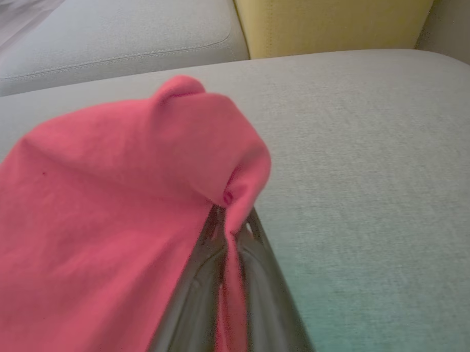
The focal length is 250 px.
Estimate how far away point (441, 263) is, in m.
0.153
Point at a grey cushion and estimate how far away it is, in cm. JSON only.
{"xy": [128, 28], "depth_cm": 52.5}
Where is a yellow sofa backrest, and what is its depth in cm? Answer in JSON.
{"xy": [303, 18], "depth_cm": 41.3}
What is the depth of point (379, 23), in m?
0.421
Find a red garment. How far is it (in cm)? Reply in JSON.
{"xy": [103, 199], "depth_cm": 10.4}
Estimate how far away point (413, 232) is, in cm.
16.7
